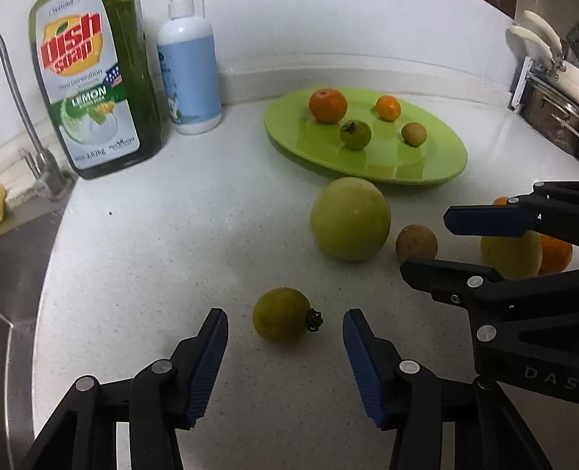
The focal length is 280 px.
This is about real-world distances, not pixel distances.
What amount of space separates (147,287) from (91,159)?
0.544 ft

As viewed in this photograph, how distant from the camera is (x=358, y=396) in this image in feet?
0.376

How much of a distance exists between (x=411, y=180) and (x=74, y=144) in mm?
306

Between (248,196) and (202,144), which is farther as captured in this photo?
(202,144)

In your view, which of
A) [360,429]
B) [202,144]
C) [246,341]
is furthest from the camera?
[202,144]

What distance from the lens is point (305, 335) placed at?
0.137 m

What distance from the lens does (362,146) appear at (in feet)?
0.798

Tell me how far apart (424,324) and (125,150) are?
288mm

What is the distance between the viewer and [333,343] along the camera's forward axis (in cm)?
13.4

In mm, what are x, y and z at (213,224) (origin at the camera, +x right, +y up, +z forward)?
(-54, 8, 190)

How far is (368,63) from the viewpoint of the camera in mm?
364

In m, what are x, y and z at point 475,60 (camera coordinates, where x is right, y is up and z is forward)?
(0.397, 0.376, 0.396)

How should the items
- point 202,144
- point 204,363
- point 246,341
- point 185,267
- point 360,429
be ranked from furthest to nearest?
1. point 202,144
2. point 185,267
3. point 246,341
4. point 360,429
5. point 204,363

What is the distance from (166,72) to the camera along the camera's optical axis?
0.734ft

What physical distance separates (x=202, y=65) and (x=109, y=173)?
0.478 feet

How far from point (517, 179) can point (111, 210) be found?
0.448 m

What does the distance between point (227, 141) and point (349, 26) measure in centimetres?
26.2

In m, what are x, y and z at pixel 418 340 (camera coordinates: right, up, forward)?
(0.072, -0.058, 0.133)

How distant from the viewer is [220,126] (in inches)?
11.70

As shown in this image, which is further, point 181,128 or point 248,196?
point 181,128

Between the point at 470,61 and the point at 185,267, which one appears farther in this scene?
the point at 470,61

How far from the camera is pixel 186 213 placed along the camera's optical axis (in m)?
0.197

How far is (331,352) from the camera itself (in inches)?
5.14
